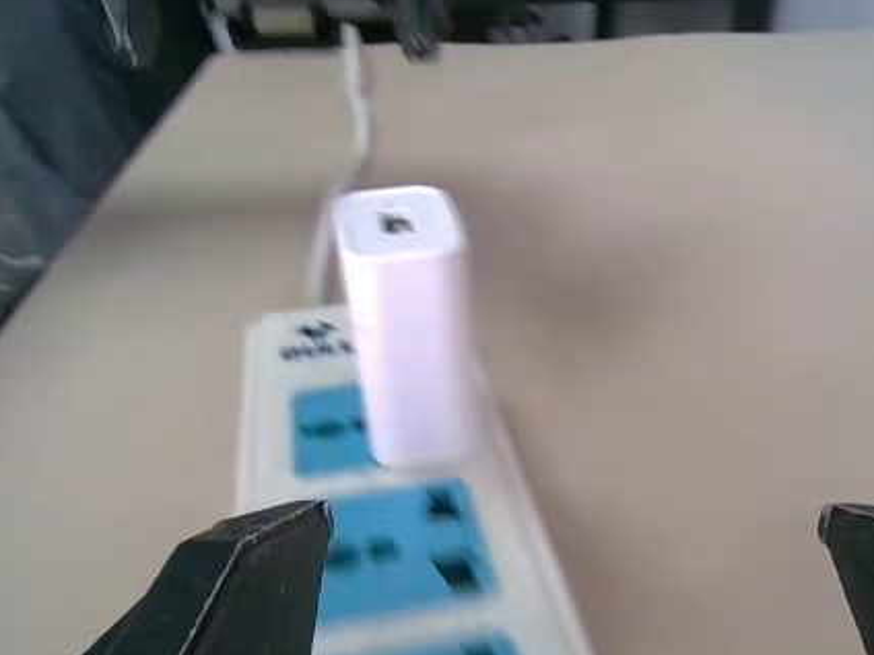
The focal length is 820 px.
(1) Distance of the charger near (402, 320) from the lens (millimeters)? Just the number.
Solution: 166
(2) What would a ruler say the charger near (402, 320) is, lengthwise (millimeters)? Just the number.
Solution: 63
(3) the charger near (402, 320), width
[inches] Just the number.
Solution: 1
